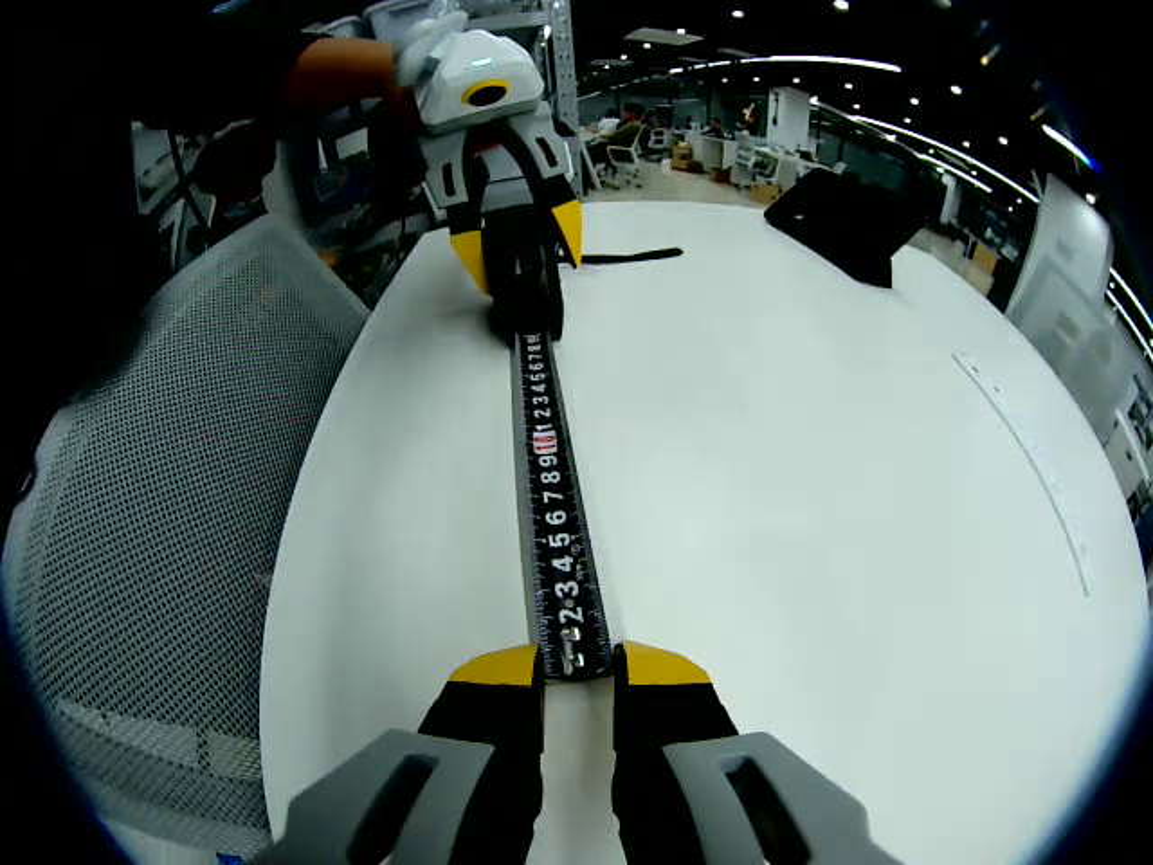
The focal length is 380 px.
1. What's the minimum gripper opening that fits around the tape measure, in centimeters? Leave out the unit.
2.5
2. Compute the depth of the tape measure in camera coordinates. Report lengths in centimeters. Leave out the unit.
11.5
